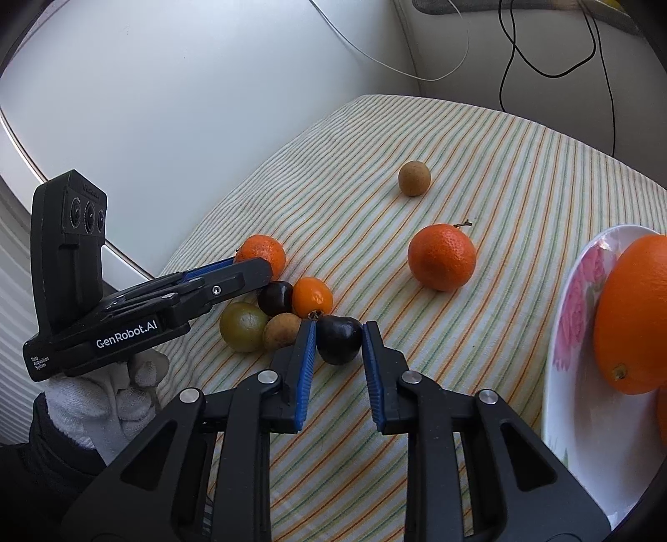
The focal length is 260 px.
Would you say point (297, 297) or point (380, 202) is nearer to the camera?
point (297, 297)

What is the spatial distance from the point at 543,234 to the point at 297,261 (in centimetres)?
17.1

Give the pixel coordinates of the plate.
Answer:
(580, 316)

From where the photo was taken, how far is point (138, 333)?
0.082 meters

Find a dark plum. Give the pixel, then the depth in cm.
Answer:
[338, 340], 11.3 cm

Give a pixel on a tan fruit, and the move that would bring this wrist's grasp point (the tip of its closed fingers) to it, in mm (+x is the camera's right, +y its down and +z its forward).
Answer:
(282, 331), offset (-29, -1, 2)

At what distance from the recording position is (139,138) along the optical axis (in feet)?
0.630

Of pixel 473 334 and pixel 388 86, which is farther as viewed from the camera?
pixel 388 86

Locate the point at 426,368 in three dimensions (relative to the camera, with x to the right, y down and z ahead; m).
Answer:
(0.044, 0.051, 0.112)

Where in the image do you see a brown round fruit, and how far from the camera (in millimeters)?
[413, 178], 173 millimeters

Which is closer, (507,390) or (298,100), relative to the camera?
(507,390)

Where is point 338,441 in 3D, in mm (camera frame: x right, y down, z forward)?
(2, 88, 105)

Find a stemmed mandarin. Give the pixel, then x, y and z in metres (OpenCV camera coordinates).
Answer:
[442,256], at (0.051, -0.004, 0.115)

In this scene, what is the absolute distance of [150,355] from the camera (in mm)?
120

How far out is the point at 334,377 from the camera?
12.6cm

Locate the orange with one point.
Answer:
[634, 316]

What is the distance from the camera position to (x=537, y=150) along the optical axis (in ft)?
0.514

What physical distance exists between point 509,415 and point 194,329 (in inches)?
8.28

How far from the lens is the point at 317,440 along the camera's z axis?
108 millimetres

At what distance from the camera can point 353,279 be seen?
15.7 cm

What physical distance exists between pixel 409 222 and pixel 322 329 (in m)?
0.096

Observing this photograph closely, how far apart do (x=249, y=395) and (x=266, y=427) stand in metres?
0.011

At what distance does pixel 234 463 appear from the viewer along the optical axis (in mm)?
43
